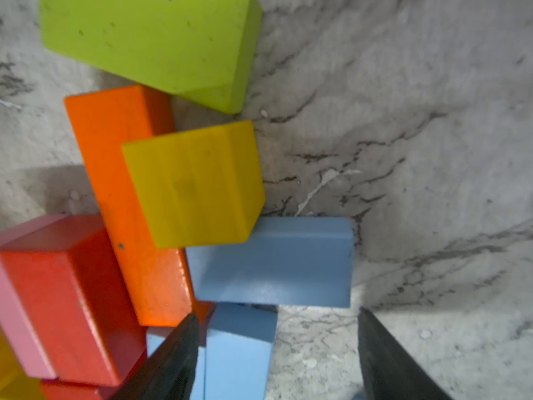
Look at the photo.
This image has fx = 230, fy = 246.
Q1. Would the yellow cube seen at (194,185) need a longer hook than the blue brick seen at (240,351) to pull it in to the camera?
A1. No.

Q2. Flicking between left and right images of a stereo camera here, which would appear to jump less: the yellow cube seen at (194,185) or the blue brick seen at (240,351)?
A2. The blue brick.

